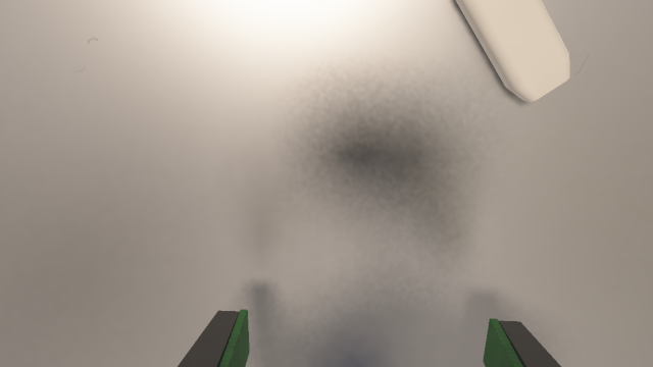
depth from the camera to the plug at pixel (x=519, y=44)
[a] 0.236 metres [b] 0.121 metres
[b] 0.121 metres
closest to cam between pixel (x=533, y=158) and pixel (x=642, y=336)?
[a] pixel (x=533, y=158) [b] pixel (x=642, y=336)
[a] pixel (x=533, y=158)
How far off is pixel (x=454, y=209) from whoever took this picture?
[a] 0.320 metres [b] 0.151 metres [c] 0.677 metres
[b] 0.151 metres
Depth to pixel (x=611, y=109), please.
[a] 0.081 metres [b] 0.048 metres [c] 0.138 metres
[c] 0.138 metres
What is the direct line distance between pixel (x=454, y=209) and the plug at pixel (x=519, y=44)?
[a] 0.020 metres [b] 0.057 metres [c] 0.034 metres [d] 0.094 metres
[b] 0.057 metres
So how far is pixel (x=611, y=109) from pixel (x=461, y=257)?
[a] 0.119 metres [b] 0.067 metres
[b] 0.067 metres
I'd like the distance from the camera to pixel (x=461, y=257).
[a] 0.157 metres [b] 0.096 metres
[a] 0.157 metres
